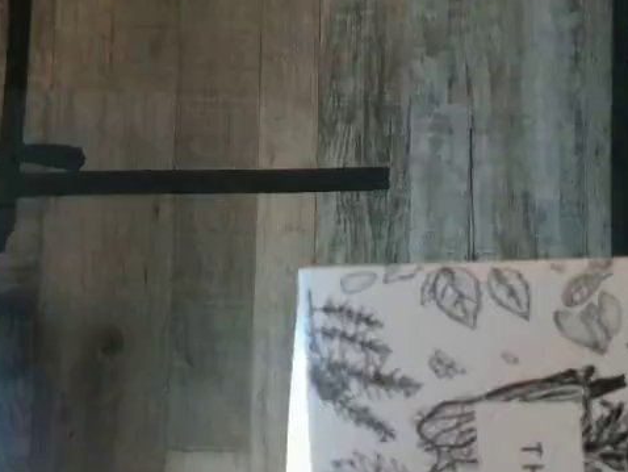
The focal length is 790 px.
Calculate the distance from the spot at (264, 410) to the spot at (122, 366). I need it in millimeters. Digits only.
114
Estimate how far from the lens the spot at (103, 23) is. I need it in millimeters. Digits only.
636
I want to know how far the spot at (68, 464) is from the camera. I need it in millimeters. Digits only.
590
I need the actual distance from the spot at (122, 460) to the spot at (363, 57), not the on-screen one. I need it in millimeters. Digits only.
362
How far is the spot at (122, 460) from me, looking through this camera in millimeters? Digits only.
590
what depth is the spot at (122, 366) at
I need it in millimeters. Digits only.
600
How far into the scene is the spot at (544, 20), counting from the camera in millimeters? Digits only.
634
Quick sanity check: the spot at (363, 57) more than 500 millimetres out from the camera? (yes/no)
Yes
